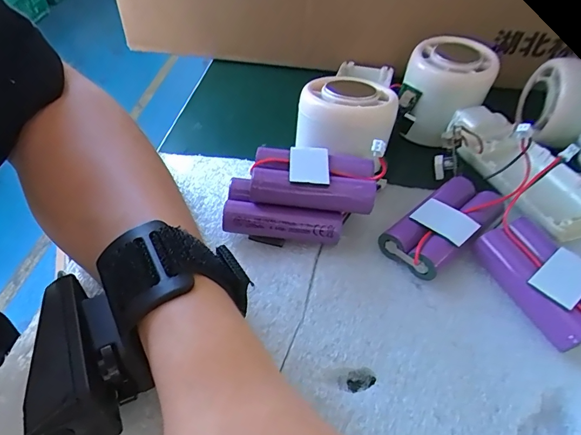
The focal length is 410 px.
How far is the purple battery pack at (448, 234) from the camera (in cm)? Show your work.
Edge pixels: (412, 273), (497, 193)
True size ≈ 6.5 cm
Apparent size = √((497 − 412)² + (273 − 193)²) = 117 px
Depth = focal length × true size / apparent size = 410 × 6.5 / 117 = 22.8 cm
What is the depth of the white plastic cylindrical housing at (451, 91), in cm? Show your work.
Edge pixels: (441, 36), (441, 146)
True size ≈ 7.9 cm
Apparent size = 146 − 36 = 110 px
Depth = focal length × true size / apparent size = 410 × 7.9 / 110 = 29.4 cm
